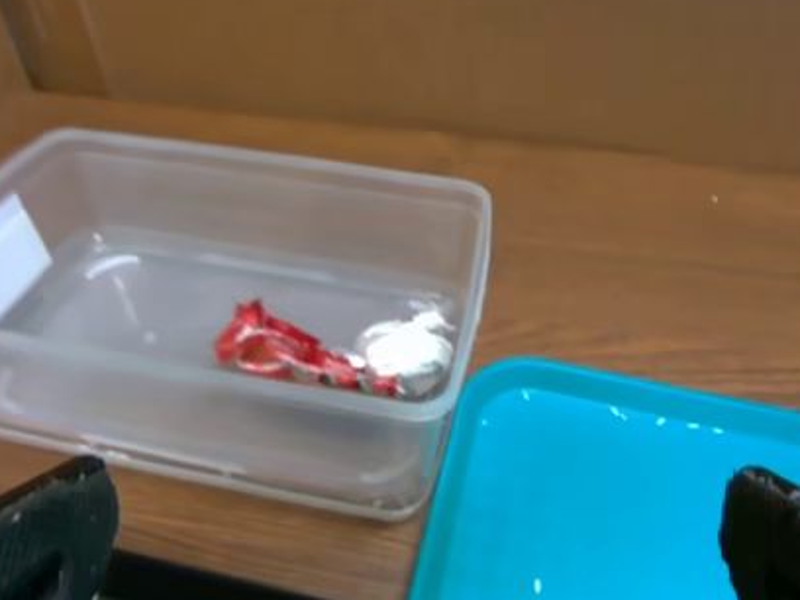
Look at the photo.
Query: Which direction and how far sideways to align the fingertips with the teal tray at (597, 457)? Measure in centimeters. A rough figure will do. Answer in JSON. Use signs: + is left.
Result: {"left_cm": -11}
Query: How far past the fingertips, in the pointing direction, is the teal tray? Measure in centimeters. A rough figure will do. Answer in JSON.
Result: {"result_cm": 22}
